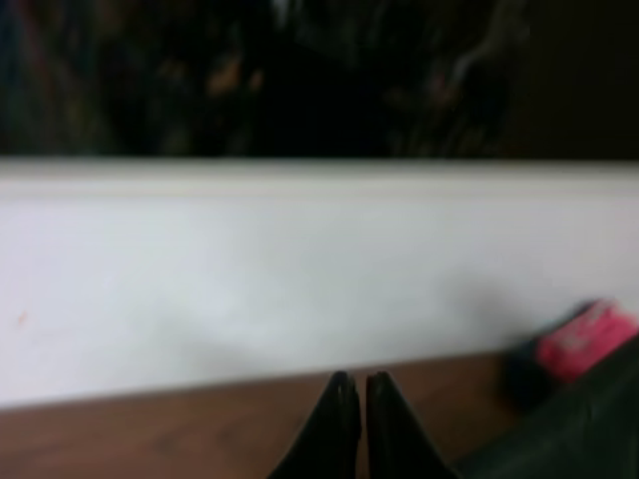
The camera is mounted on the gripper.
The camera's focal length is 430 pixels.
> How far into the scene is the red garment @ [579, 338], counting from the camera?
About 0.712 m
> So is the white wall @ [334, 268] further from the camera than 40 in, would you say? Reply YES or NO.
NO
